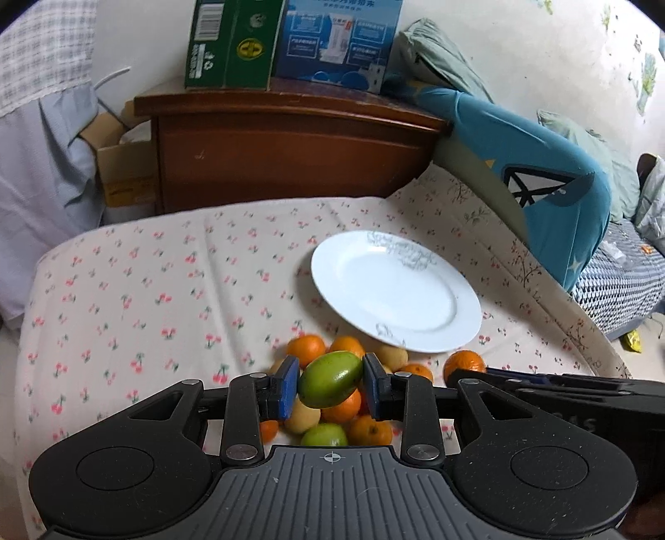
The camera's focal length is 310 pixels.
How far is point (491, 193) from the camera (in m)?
0.394
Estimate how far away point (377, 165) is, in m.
0.486
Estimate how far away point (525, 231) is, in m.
0.344
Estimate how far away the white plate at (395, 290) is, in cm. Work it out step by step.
Physical size ≈ 20.6 cm
Edge pixels: (311, 255), (480, 326)
Size in pixels = √((480 − 311)² + (326 − 255)²) = 183 px
Distance from the camera = focal length × physical size / size in pixels = 310 × 20.6 / 183 = 34.9 cm
